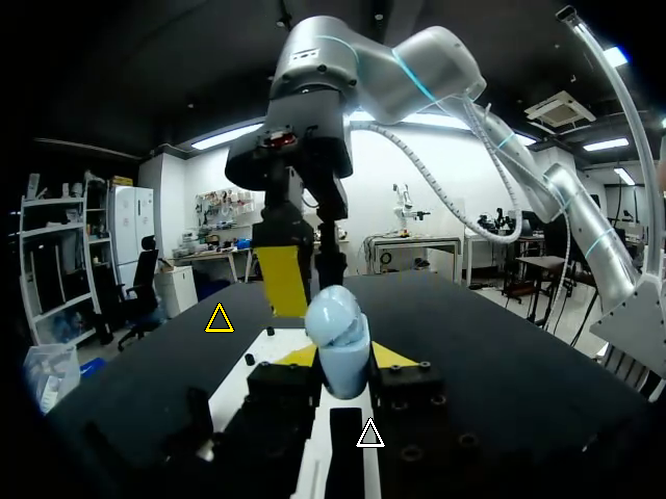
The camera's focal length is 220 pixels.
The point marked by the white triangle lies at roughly 0.13 metres from the camera.
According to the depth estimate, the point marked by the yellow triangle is 0.39 metres from the camera.
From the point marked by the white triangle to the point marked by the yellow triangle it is 0.39 metres.
